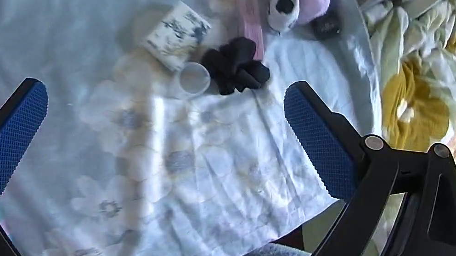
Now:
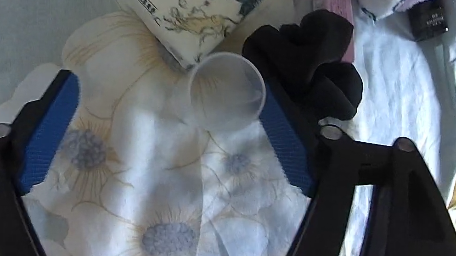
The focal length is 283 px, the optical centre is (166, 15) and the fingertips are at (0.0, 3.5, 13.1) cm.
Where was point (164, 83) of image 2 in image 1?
[165, 81]
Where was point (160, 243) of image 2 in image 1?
[176, 164]
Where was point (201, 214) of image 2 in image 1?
[193, 145]
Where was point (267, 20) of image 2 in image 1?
[211, 44]
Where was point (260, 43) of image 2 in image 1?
[208, 57]
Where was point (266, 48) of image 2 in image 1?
[211, 59]
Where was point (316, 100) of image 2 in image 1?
[239, 81]
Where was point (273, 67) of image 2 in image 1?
[216, 68]
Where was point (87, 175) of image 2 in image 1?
[135, 131]
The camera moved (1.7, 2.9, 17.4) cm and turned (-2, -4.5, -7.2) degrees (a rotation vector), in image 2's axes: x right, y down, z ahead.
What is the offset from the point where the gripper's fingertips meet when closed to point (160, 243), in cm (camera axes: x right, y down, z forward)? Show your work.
In image 1: (176, 164)
Lens distortion: too large to triangulate
Depth ≈ 12.4 cm
Right of the camera ≈ -0.3 cm
Down from the camera ≈ 13.2 cm
From the fingertips = (right, down, depth) - fingertips = (-0.3, 13.2, 12.4) - (0.0, 3.5, 13.1) = (-0.3, 9.7, -0.7) cm
Between the fingers? no
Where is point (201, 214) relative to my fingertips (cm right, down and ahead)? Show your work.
In image 1: (193, 145)
Lens distortion: too large to triangulate
Depth ≈ 13.4 cm
Right of the camera ≈ 2.1 cm
Down from the camera ≈ 11.6 cm
From the fingertips = (right, down, depth) - fingertips = (2.1, 11.6, 13.4) - (0.0, 3.5, 13.1) = (2.1, 8.1, 0.3) cm
Between the fingers? no
